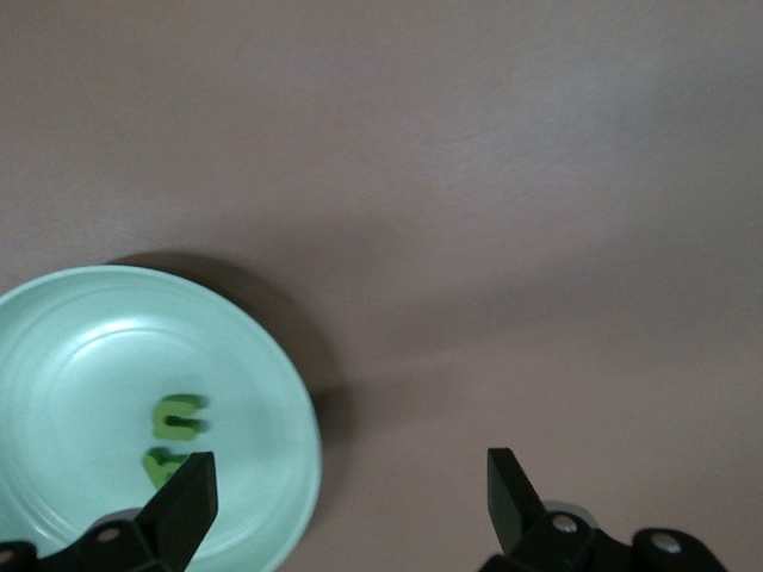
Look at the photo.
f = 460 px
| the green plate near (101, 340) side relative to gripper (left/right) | Left |
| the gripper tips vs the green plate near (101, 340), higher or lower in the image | Lower |
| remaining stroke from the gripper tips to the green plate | 9.0 centimetres |
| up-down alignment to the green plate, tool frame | 2.1 centimetres up |
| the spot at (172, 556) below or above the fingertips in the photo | Below |
